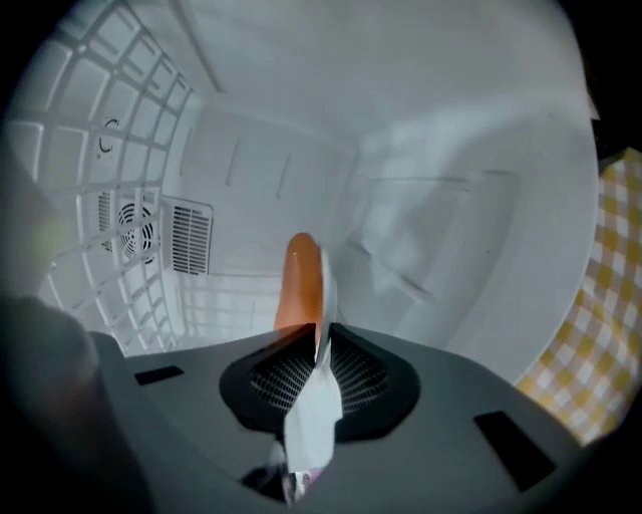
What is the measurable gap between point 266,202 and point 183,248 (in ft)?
0.383

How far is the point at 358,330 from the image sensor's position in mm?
89

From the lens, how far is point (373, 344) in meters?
0.071

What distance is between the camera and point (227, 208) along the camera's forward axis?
5.66 inches

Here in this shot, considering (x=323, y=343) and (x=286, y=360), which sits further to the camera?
(x=323, y=343)

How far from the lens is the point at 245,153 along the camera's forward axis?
0.129 m

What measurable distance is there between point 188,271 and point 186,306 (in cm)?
5.8

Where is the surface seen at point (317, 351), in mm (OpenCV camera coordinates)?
(-4, 72, 100)

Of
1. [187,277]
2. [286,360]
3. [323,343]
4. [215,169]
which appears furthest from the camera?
[187,277]

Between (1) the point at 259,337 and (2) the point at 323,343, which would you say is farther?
(2) the point at 323,343

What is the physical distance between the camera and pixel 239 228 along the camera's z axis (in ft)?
0.511

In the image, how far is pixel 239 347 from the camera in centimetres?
6.4

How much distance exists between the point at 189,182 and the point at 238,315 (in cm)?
18.1

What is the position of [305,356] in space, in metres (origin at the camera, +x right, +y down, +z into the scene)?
(-0.012, 0.070, 0.091)

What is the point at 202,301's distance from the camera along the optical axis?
6.73 inches

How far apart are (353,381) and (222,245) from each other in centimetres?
17.9

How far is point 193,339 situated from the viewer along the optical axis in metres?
0.179
